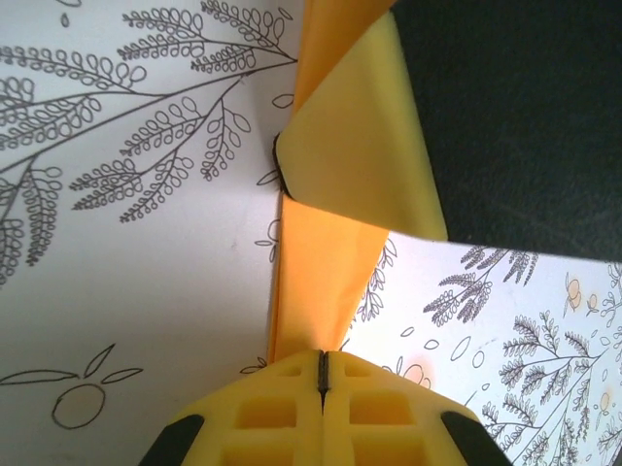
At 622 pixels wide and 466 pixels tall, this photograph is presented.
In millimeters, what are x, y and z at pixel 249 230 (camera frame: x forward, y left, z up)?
(86, 15, 1)

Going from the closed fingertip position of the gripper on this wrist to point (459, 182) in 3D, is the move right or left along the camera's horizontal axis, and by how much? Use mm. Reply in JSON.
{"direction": "right", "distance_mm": 20}

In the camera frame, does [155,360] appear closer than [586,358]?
Yes

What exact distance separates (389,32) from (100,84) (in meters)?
0.053

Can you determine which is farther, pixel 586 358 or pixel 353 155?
pixel 586 358

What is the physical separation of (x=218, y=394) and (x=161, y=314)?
20 millimetres

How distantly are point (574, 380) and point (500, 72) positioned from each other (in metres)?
0.176

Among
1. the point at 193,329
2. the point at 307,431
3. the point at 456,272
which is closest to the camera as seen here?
the point at 307,431

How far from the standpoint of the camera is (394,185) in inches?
2.38

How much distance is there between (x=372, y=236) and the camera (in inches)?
4.02

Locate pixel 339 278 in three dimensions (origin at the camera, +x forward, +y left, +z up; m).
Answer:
(0.097, -0.006, -0.011)

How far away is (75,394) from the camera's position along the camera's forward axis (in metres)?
0.069

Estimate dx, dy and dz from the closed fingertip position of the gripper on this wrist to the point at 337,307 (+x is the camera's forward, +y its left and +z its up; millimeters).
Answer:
(4, -4, 15)

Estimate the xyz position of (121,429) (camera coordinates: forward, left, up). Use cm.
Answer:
(7.4, 3.8, -3.9)

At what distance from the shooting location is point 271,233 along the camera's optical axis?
0.292ft

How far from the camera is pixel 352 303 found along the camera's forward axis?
0.332ft

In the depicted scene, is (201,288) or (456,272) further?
(456,272)

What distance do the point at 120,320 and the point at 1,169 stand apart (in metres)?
0.033

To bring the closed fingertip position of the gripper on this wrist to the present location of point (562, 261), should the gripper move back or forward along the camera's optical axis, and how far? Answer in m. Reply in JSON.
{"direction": "forward", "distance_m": 0.066}

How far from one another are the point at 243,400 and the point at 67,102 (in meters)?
0.063

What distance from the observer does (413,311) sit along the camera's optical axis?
11.5cm

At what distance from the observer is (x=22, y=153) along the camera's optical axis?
64mm

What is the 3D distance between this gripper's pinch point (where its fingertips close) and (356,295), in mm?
22

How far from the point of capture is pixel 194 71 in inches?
3.09

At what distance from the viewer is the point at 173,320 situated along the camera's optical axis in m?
0.078

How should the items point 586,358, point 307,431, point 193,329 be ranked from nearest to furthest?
point 307,431, point 193,329, point 586,358

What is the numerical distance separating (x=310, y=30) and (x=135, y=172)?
5.4cm
